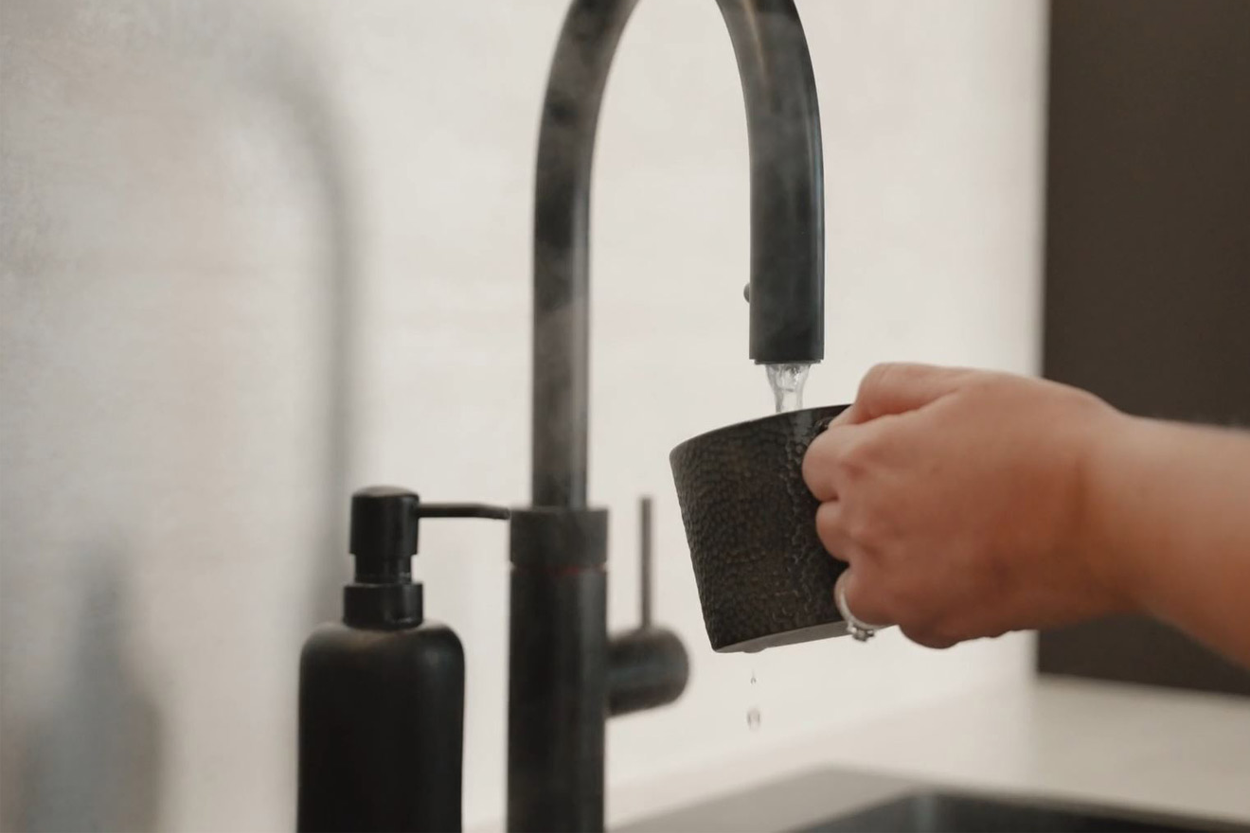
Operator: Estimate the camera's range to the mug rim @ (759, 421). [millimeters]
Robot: Roughly 969 millimeters from the viewpoint.
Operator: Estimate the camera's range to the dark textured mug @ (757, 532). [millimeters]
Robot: Roughly 982 millimeters from the viewpoint.
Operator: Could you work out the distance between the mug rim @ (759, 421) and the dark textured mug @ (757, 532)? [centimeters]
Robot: Somewhere around 4.6 centimeters.
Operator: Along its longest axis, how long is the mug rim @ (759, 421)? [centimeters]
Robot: About 7.3 centimeters.
